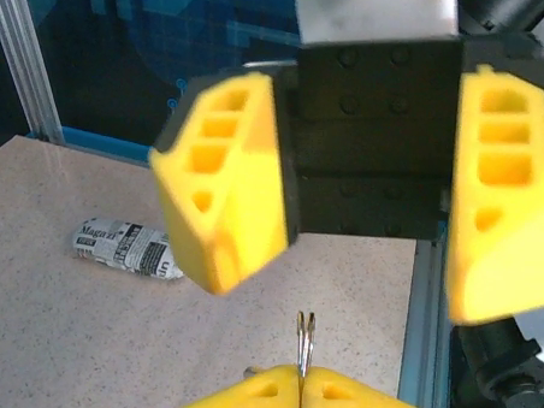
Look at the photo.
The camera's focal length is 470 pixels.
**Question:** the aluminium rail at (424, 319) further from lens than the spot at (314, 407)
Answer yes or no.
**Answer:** Yes.

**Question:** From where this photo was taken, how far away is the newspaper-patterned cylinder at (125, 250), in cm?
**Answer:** It's about 60.4 cm away.

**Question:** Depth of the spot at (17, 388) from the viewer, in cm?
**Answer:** The spot at (17, 388) sits about 49.5 cm away.

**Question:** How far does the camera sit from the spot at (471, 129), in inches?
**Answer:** I'd say 4.0 in.

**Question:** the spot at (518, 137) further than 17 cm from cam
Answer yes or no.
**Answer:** No.

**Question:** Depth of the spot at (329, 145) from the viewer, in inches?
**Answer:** Maybe 6.3 in.

